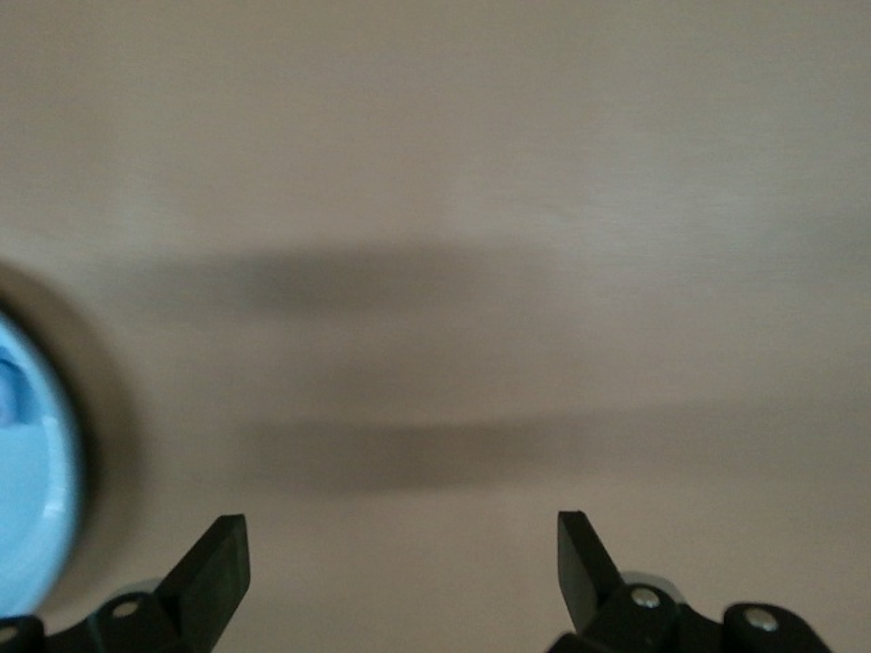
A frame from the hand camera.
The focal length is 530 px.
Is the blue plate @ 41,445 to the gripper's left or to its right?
left
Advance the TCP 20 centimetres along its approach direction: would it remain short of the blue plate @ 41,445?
no
